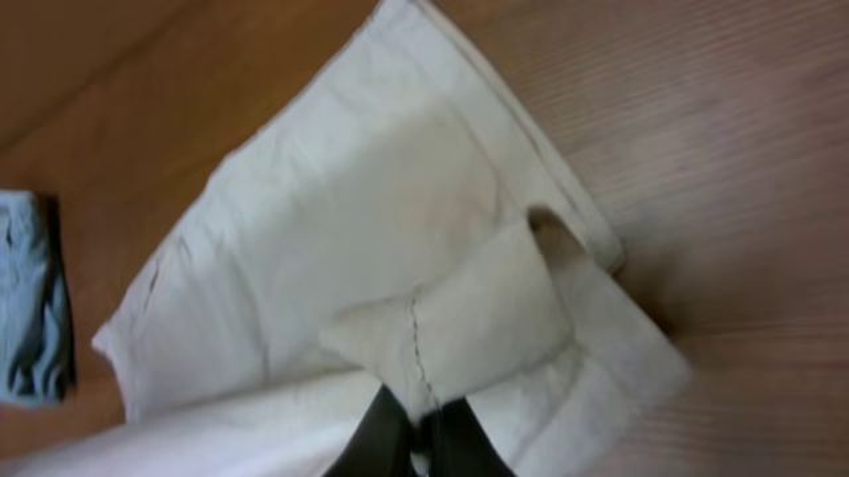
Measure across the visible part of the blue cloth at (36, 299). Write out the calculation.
Actual size ≈ 27.0 cm
Opposite edges: (36, 196), (36, 404)
Size in the image = 404 − 196 = 208 px
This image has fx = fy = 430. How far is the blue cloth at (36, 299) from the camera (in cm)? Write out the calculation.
Distance = focal length × actual size / size in the image = 430 × 27.0 / 208 = 55.8 cm
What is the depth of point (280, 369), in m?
0.341
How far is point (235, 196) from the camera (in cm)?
38.0
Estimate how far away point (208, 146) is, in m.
0.430
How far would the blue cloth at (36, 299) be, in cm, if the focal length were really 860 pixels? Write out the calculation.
Distance = focal length × actual size / size in the image = 860 × 27.0 / 208 = 111.6 cm
